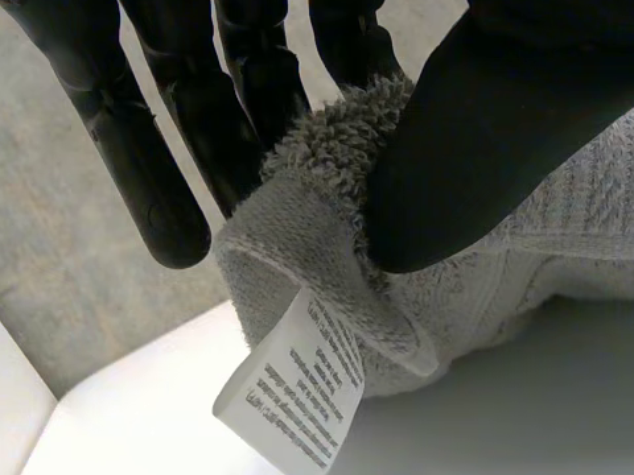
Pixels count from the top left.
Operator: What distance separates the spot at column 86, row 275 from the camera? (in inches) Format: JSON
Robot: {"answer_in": 24.3}
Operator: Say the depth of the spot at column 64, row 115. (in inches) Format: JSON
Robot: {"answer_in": 23.1}
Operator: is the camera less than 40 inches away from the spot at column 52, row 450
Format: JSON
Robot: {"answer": true}
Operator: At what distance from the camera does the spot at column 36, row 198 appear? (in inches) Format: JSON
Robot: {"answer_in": 23.3}
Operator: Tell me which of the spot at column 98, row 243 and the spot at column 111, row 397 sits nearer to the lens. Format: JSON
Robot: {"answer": "spot at column 111, row 397"}
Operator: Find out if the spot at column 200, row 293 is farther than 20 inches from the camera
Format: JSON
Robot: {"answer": true}
